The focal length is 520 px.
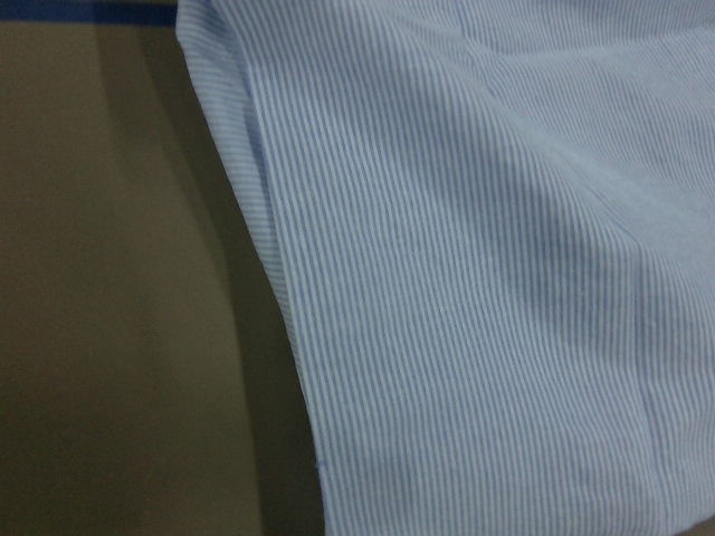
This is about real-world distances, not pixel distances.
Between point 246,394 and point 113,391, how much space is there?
4.3 centimetres

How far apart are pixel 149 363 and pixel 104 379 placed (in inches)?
0.57

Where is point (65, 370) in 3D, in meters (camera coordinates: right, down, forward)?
(-0.095, 0.032, 0.168)

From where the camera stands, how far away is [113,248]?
6.95 inches

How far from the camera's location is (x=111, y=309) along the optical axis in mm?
173

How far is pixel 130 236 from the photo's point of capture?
179mm

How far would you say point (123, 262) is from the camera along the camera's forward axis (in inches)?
6.95

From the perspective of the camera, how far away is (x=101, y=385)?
17.0 cm

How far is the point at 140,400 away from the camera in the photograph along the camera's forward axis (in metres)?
0.172

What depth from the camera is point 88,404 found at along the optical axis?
16.8 centimetres

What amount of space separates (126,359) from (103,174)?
6.4 cm

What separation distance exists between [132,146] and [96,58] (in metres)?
0.035

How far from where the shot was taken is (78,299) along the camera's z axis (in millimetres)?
171

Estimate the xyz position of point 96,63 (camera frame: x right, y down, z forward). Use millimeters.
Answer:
(-94, -75, 186)

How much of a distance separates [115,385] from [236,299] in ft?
0.156

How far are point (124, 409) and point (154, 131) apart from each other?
9.7cm

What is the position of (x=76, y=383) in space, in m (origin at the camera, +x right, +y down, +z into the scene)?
(-0.091, 0.036, 0.168)

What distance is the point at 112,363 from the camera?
17.1 cm
